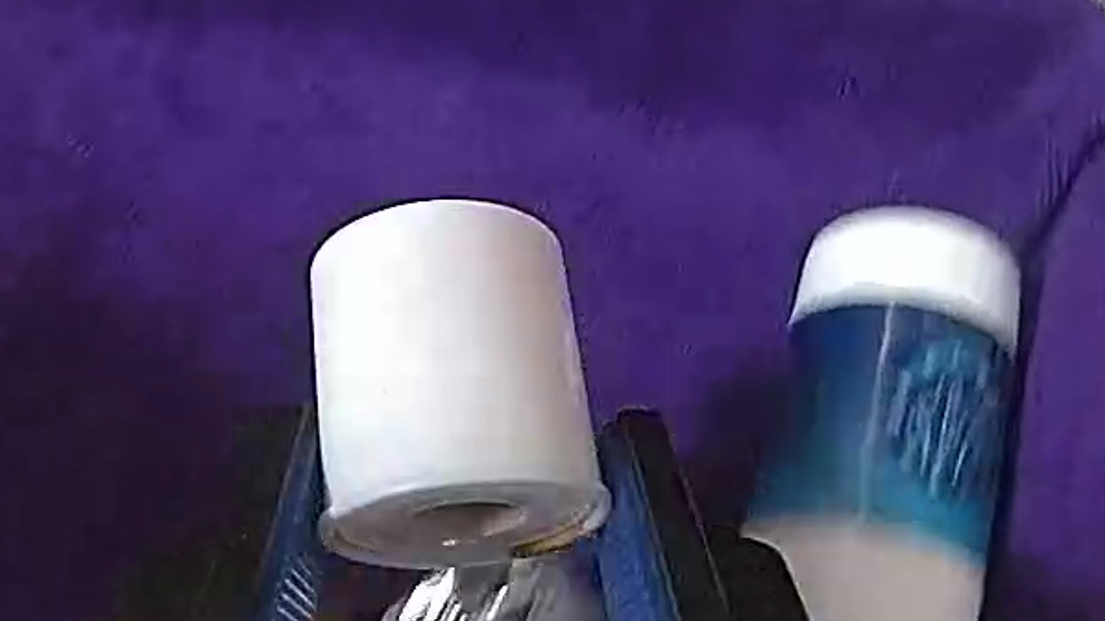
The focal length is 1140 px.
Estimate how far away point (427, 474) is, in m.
0.100
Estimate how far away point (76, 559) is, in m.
0.171
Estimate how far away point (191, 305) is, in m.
0.195
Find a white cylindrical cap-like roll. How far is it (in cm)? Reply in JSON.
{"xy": [455, 427], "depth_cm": 10.2}
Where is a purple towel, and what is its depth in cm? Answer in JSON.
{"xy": [126, 85], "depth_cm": 22.4}
